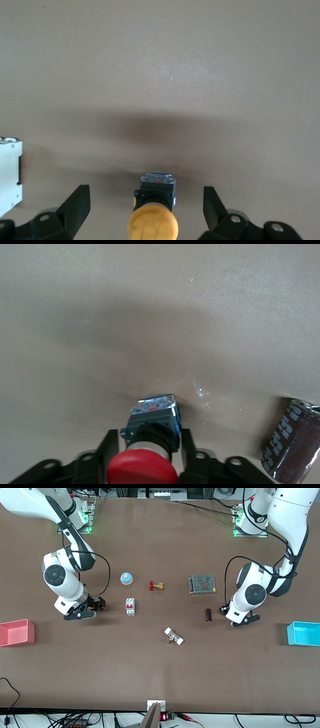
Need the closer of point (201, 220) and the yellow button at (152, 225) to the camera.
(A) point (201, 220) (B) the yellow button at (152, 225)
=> B
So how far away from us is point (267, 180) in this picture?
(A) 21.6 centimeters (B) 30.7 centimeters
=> A
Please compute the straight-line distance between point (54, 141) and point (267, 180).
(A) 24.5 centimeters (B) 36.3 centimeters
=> A
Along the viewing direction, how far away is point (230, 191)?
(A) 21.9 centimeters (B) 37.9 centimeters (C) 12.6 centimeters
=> A
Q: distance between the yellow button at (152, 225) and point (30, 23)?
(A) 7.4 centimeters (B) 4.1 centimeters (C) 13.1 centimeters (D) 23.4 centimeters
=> D
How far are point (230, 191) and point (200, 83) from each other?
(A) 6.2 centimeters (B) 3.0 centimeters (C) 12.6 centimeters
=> C
